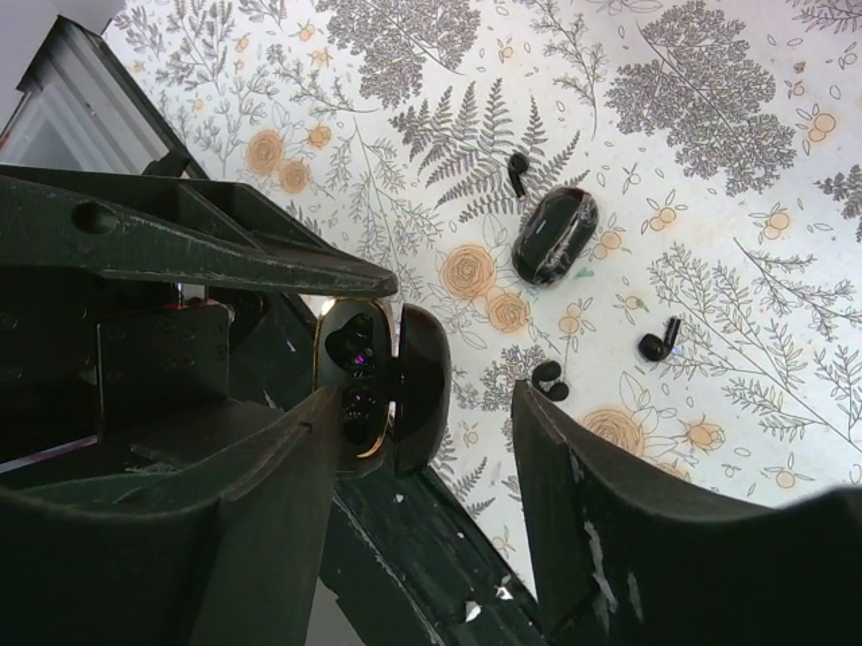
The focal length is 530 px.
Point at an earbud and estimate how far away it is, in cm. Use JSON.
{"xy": [653, 349], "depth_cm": 32.1}
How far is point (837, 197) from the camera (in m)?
0.298
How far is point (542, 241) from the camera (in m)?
0.334
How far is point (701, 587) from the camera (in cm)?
5.0
